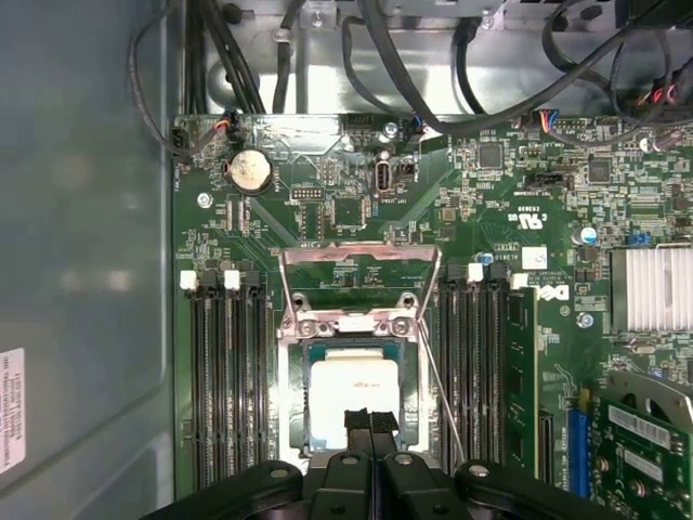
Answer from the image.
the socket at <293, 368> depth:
21.8 centimetres
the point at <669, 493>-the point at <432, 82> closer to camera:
The point at <669, 493>
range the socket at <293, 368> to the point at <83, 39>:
16.2 centimetres
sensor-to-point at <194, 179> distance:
21.9 centimetres
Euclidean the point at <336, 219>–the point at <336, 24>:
11.0 centimetres
